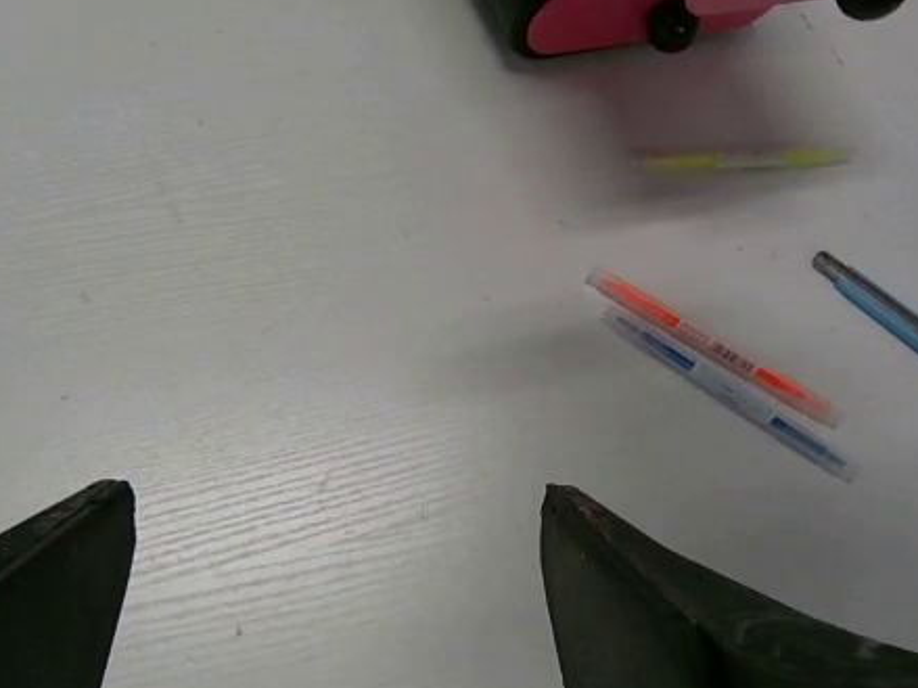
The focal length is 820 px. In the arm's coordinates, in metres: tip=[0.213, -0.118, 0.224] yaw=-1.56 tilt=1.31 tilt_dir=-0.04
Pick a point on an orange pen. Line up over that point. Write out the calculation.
Orange pen: at (609, 285)
Spot straight below the gripper: (253, 655)
Gap right in the picture: about 0.178 m
Gap up in the picture: about 0.197 m
Picture right, in the arm's axes = (cos(yaw), sin(yaw)) = (cos(-1.56), sin(-1.56)) = (0.011, -1.000)
Picture up, in the arm's axes = (-sin(yaw), cos(yaw)) = (1.000, 0.011)
Move = gap right * picture right + gap up * picture up = 0.178 * (0.011, -1.000) + 0.197 * (1.000, 0.011) = (0.199, -0.176) m
New position = tip + move = (0.213, -0.118) + (0.199, -0.176) = (0.412, -0.294) m
Distance to move = sqrt(0.199^2 + (-0.176)^2) = 0.266 m
Already lined up (within 0.02 m)? 0.266 >= 0.02, so no
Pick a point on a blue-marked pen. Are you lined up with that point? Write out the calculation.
Blue-marked pen: at (701, 371)
Spot straight below the gripper: (253, 655)
Gap right in the picture: about 0.224 m
Gap up in the picture: about 0.150 m
Picture right, in the arm's axes = (cos(yaw), sin(yaw)) = (cos(-1.56), sin(-1.56)) = (0.011, -1.000)
Picture up, in the arm's axes = (-sin(yaw), cos(yaw)) = (1.000, 0.011)
Move = gap right * picture right + gap up * picture up = 0.224 * (0.011, -1.000) + 0.150 * (1.000, 0.011) = (0.152, -0.222) m
New position = tip + move = (0.213, -0.118) + (0.152, -0.222) = (0.365, -0.340) m
Distance to move = sqrt(0.152^2 + (-0.222)^2) = 0.269 m
Lined up (within 0.02 m)? 0.269 >= 0.02, so no
